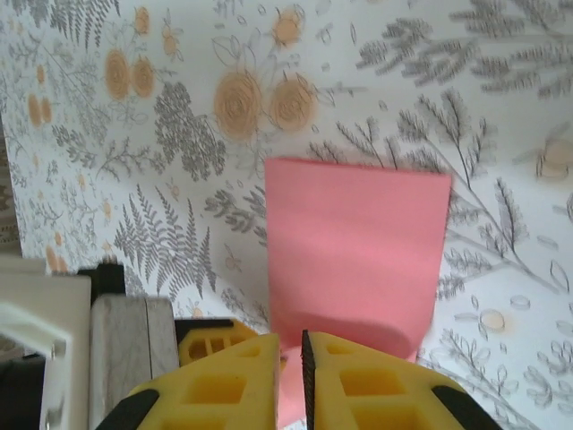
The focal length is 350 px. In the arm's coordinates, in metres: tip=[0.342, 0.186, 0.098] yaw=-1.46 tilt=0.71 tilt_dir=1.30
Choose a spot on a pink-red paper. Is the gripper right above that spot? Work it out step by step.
Pink-red paper: at (354, 232)
Where the gripper would land: (411, 261)
Error right in the image ≈ -0.029 m
Error up in the image ≈ 0.010 m
Image right, in the arm's axes = (cos(yaw), sin(yaw)) = (cos(-1.46), sin(-1.46)) = (0.111, -0.994)
Image up, in the arm's axes = (-sin(yaw), cos(yaw)) = (0.994, 0.111)
Move = error right × image right + error up × image up = -0.029 × (0.111, -0.994) + 0.010 × (0.994, 0.111) = (0.007, 0.030) m
Target = tip + move = (0.342, 0.186) + (0.007, 0.030) = (0.349, 0.216) m
Length of the move = √(0.007² + 0.030²) = 0.031 m
Lined up (within 0.02 m)? 0.031 ≥ 0.02, so no
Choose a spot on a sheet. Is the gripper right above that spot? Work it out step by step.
Sheet: at (146, 111)
Where the gripper would land: (411, 261)
Error right in the image ≈ -0.211 m
Error up in the image ≈ 0.083 m
Image right, in the arm's axes = (cos(yaw), sin(yaw)) = (cos(-1.46), sin(-1.46)) = (0.111, -0.994)
Image up, in the arm's axes = (-sin(yaw), cos(yaw)) = (0.994, 0.111)
Move = error right × image right + error up × image up = -0.211 × (0.111, -0.994) + 0.083 × (0.994, 0.111) = (0.059, 0.219) m
Target = tip + move = (0.342, 0.186) + (0.059, 0.219) = (0.401, 0.405) m
Length of the move = √(0.059² + 0.219²) = 0.227 m
Lined up (within 0.02 m)? 0.227 ≥ 0.02, so no
